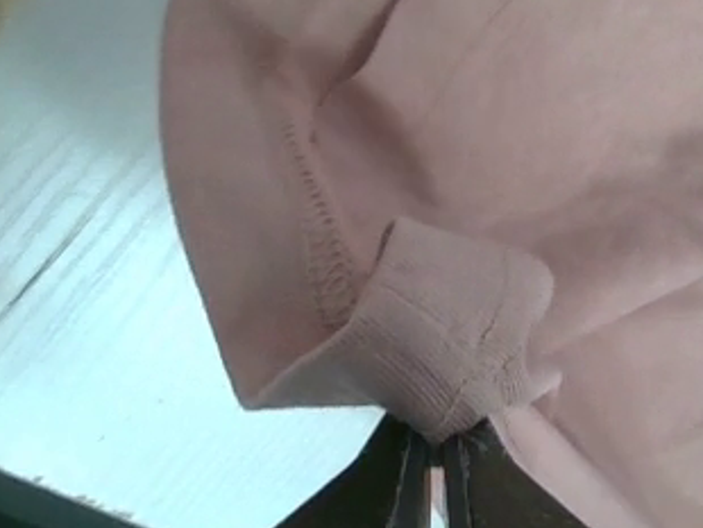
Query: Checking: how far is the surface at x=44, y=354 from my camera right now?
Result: 20.1 centimeters
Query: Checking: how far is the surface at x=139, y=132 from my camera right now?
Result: 18.3 centimeters
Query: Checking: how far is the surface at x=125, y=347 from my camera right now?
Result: 20.6 centimeters
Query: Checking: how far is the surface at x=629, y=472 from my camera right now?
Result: 26.8 centimeters
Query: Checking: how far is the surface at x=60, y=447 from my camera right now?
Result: 21.3 centimeters
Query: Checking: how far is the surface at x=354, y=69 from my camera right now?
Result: 18.8 centimeters
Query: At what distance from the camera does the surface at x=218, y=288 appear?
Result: 16.8 centimeters
